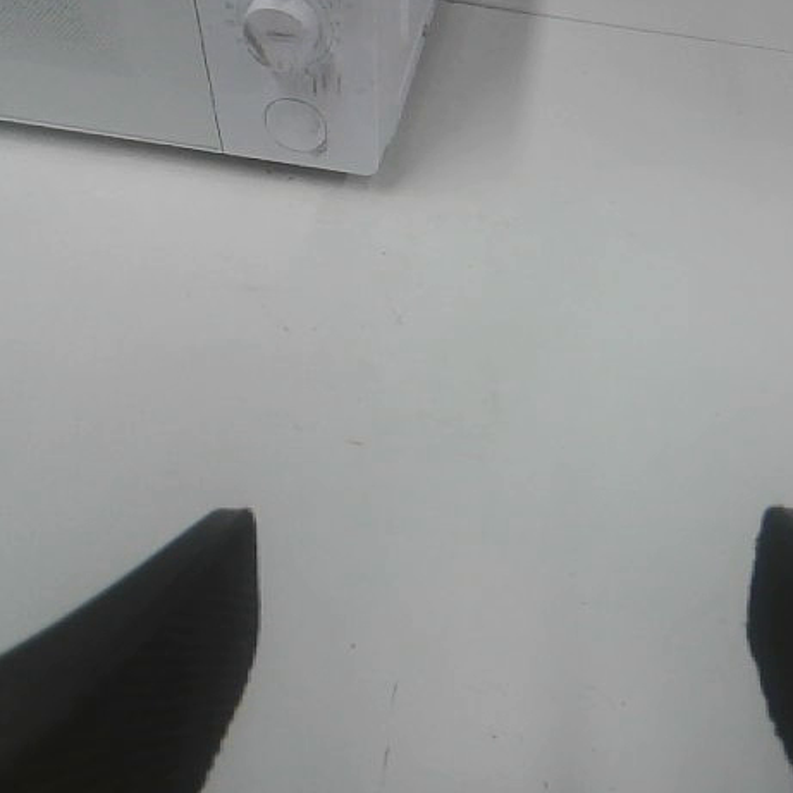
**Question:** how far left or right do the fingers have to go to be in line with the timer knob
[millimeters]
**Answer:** My estimate is 105 millimetres left.

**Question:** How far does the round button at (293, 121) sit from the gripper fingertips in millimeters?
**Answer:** The gap is 422 millimetres.

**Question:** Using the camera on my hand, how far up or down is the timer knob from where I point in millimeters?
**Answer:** Go 69 millimetres up.

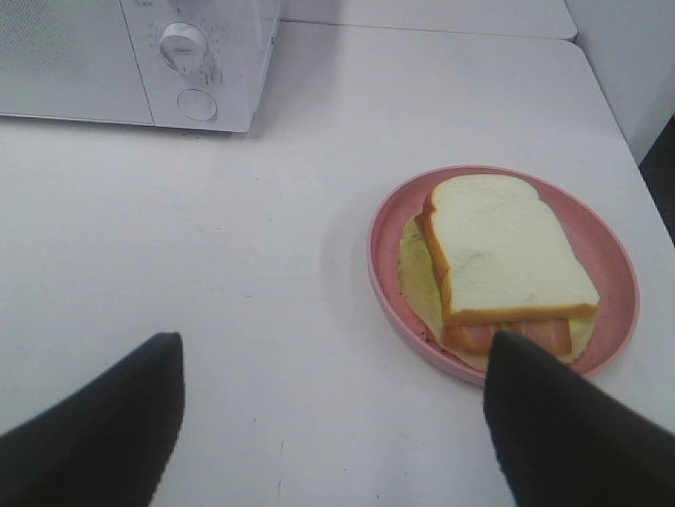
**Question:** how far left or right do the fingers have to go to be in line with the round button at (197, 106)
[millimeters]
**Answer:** My estimate is 122 millimetres left.

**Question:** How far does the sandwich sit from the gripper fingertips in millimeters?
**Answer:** The gap is 279 millimetres.

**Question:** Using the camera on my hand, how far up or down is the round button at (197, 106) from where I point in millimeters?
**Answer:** Go 7 millimetres up.

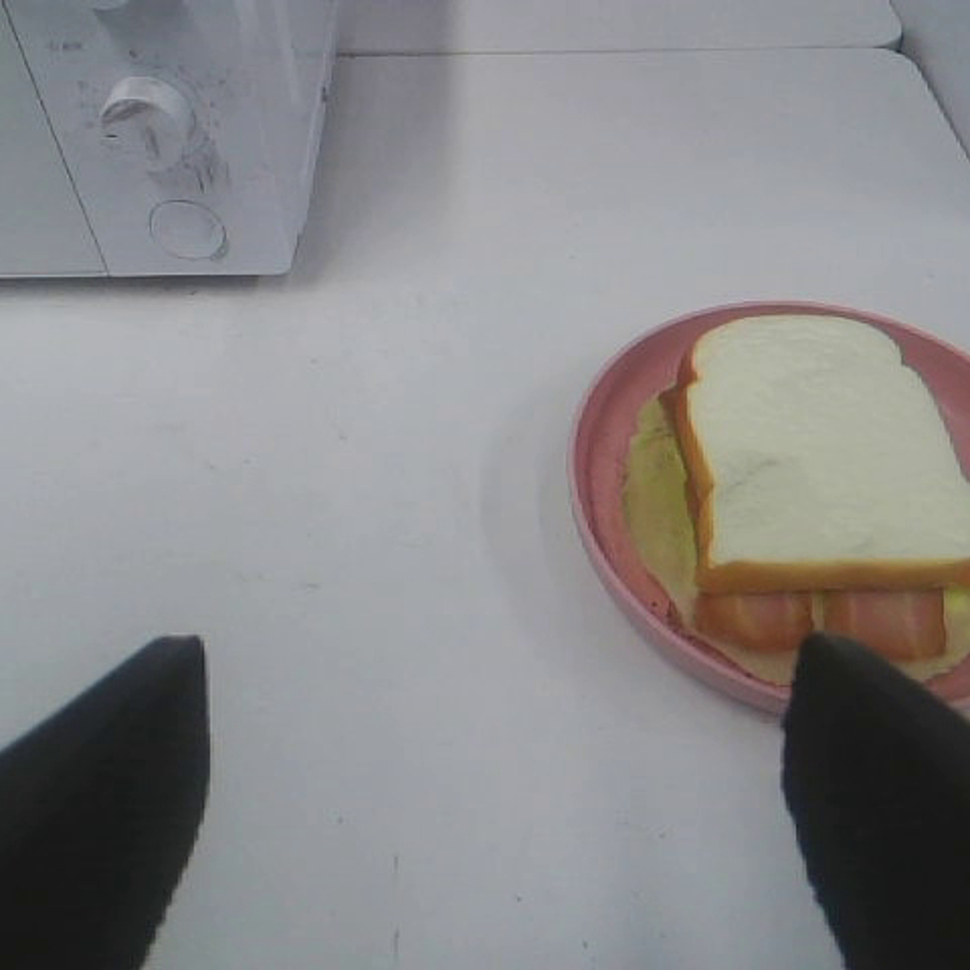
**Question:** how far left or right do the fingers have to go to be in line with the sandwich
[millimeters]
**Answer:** My estimate is 117 millimetres right.

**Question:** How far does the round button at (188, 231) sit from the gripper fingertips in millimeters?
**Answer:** The gap is 429 millimetres.

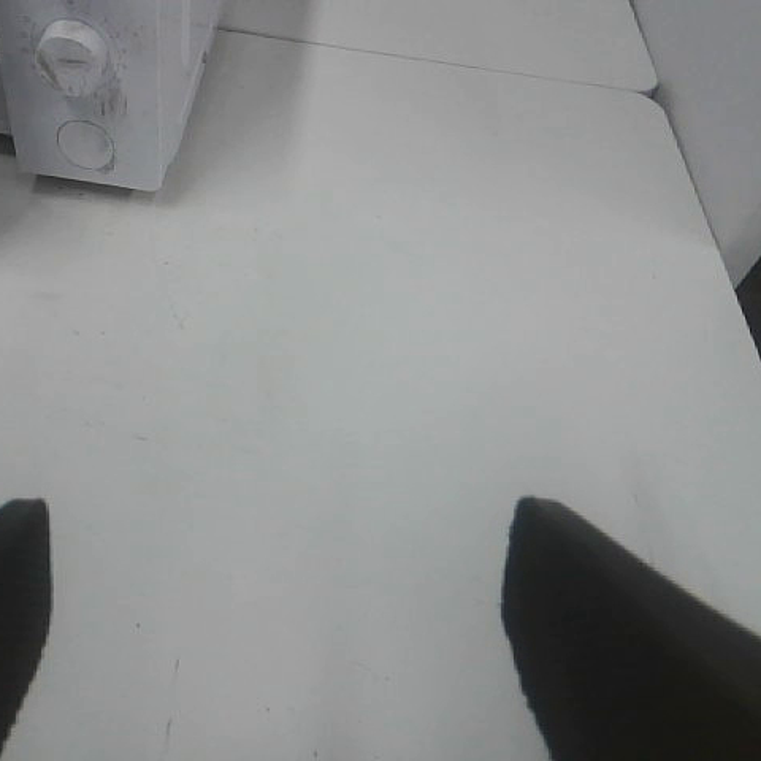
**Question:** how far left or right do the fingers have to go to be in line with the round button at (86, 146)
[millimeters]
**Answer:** My estimate is 113 millimetres left.

